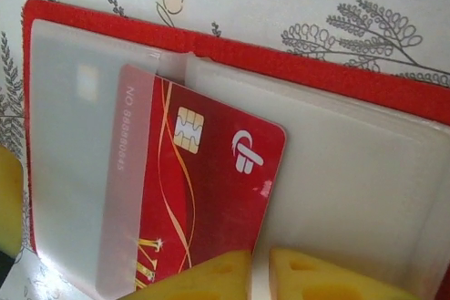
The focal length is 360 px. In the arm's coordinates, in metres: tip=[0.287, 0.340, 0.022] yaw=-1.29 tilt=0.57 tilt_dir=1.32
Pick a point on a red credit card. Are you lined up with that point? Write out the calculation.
Red credit card: at (214, 155)
Where the gripper would land: (267, 260)
Error right in the picture: about -0.014 m
Error up in the picture: about 0.028 m
Picture right, in the arm's axes = (cos(yaw), sin(yaw)) = (cos(-1.29), sin(-1.29)) = (0.277, -0.961)
Picture up, in the arm's axes = (-sin(yaw), cos(yaw)) = (0.961, 0.277)
Move = error right * picture right + error up * picture up = -0.014 * (0.277, -0.961) + 0.028 * (0.961, 0.277) = (0.023, 0.021) m
Goal = tip + move = (0.287, 0.340) + (0.023, 0.021) = (0.310, 0.361) m
Length of the move = sqrt(0.023^2 + 0.021^2) = 0.031 m
Lined up (within 0.02 m)? 0.031 >= 0.02, so no
